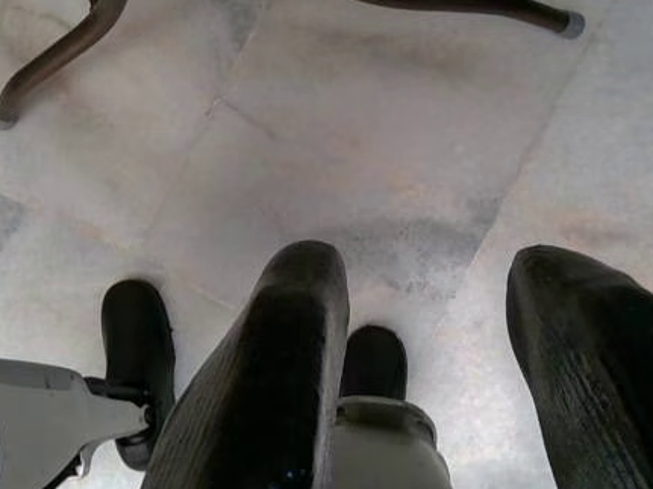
Input: Please report the distance between the lens and point column 184, row 268. Roughly is fine.
Output: Roughly 26 inches.
Input: Could you estimate how far point column 355, row 112 is from the camera? Roughly is fine.
Output: Close to 25 inches.
Input: does the camera sit more than 4 inches from point column 312, row 365
Return a boolean.
Output: false
Input: distance camera point column 471, row 288
Roughly is fine.
Output: Point column 471, row 288 sits about 24 inches away.
Input: Range to point column 46, row 279? Roughly is fine.
Output: Looks like 26 inches.
Input: How much distance separates the camera from point column 352, row 183? Roughly is fine.
Output: That's 25 inches.
